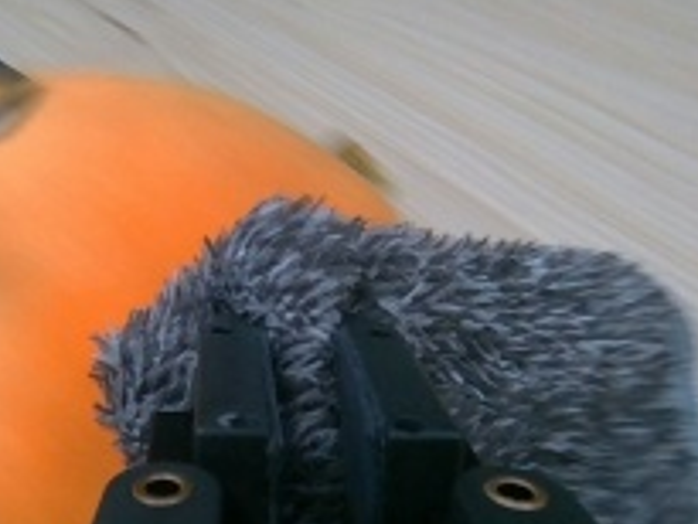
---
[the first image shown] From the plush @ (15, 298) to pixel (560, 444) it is 4 inches.
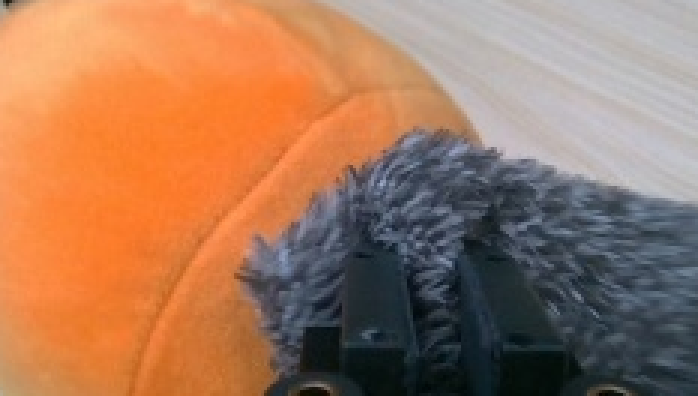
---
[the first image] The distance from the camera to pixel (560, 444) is 4 inches.
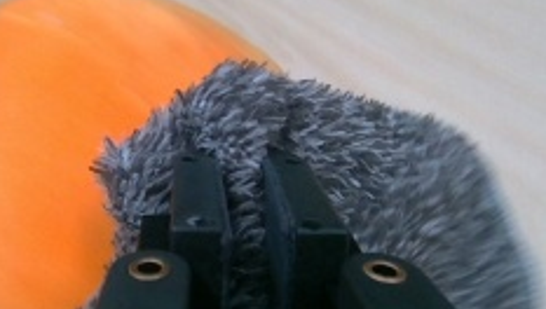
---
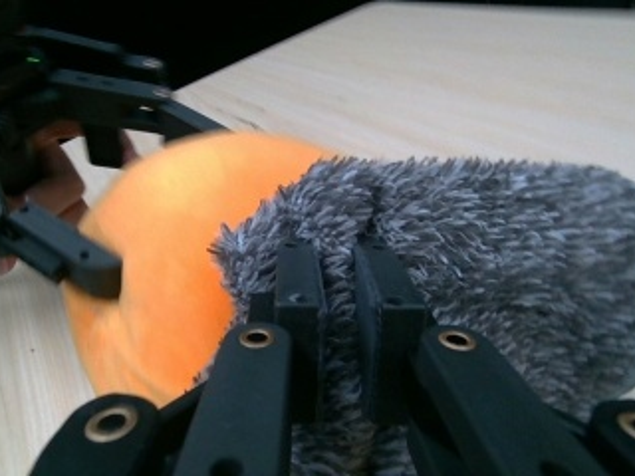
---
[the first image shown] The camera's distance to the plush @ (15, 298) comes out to 5 inches.
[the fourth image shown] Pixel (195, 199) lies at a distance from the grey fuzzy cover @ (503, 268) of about 3 inches.
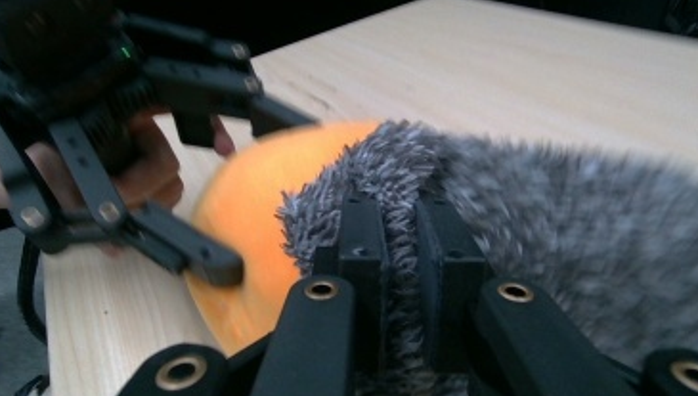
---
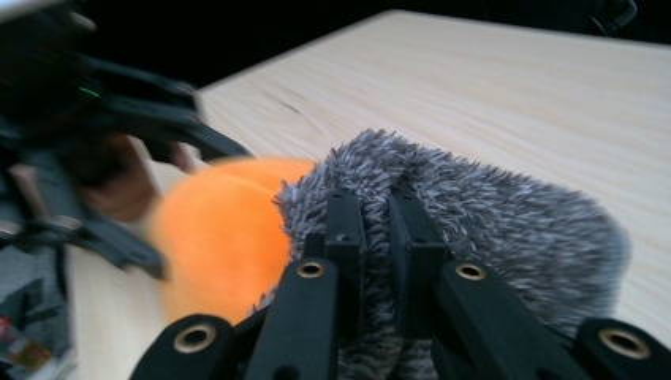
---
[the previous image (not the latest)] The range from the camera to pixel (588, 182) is 4 inches.
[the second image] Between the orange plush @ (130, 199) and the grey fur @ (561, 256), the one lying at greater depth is the orange plush.
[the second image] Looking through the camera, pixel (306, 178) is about 5 inches away.
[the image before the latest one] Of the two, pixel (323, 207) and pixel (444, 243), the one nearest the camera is pixel (444, 243).
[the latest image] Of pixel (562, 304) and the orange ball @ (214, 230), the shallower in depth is pixel (562, 304).
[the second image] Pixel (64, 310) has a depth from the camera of 5 inches.
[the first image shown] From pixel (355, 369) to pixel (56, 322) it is 2 inches.
